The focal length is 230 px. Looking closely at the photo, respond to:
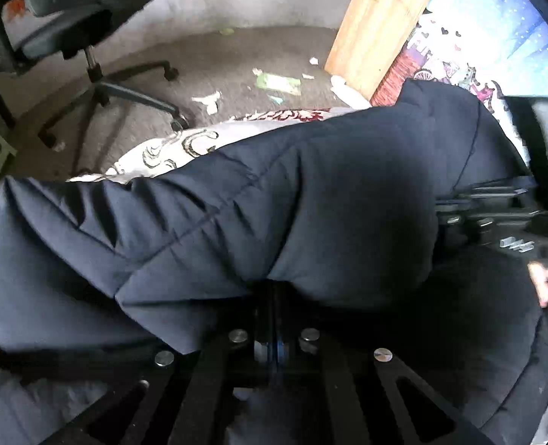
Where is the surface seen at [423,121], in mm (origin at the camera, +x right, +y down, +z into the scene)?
(113, -77, 137)

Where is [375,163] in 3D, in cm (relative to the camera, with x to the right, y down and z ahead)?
(6.1, -3.5, 12.7)

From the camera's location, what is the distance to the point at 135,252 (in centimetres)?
8.7

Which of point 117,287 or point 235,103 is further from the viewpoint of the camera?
point 235,103

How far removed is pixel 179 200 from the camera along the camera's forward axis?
96 mm

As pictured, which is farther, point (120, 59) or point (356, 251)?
point (120, 59)

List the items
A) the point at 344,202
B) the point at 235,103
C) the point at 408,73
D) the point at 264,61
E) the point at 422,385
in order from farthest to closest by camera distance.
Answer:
the point at 264,61, the point at 235,103, the point at 408,73, the point at 344,202, the point at 422,385

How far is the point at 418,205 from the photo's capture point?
131mm

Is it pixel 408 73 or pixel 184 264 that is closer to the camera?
pixel 184 264

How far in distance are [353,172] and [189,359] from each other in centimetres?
12.0

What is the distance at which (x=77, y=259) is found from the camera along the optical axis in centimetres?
7.8

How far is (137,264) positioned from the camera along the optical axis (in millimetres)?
89

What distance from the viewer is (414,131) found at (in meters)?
0.136

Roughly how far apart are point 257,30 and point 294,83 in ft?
2.486

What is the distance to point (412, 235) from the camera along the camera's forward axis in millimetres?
130

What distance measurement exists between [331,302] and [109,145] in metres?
0.807

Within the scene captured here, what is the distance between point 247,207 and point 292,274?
0.041 meters

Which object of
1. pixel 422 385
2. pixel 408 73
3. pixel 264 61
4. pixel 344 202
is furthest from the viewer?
pixel 264 61

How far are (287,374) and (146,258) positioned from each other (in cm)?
7.4

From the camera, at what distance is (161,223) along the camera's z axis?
9.3cm

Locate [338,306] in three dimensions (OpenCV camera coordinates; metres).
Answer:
(0.038, 0.048, 0.125)

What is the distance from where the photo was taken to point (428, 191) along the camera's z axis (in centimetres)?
12.9

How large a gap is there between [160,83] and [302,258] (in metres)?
1.055
